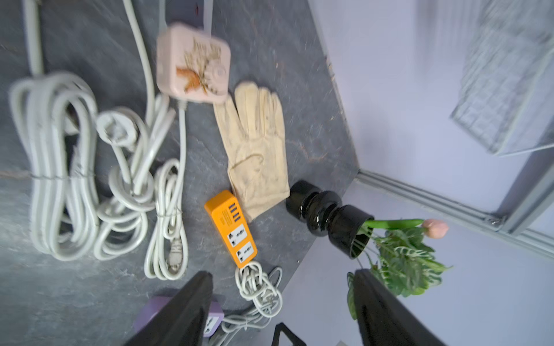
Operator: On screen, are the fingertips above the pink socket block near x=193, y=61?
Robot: no
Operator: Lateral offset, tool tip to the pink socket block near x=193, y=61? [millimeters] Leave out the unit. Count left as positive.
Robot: +81
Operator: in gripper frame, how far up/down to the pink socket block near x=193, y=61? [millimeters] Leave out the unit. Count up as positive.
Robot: +92
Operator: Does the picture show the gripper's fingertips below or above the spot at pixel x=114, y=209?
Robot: below
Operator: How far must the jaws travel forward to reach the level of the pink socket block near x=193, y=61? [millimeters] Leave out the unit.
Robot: 147
